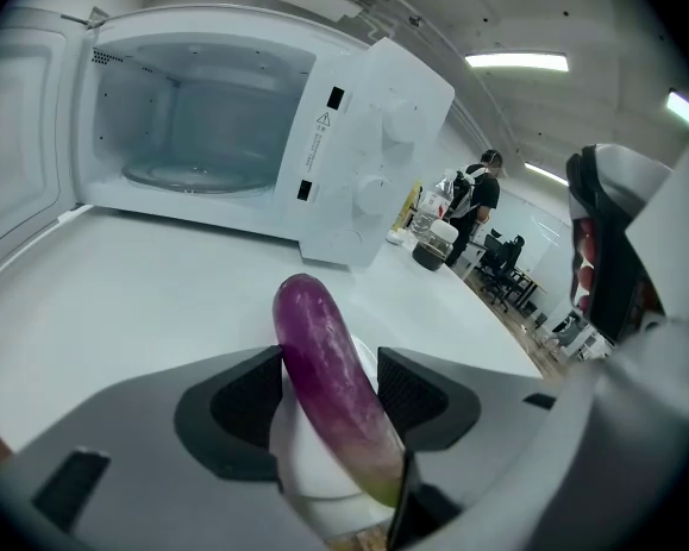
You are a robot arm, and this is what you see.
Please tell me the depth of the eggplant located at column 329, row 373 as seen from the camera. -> 8.2 centimetres or so.
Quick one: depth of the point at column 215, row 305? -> Around 12.7 centimetres.
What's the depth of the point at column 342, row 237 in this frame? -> It's 20.7 centimetres away.
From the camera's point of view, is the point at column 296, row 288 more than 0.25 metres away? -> No
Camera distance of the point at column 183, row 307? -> Somewhere near 11.0 centimetres.
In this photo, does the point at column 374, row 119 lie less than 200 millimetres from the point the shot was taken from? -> Yes
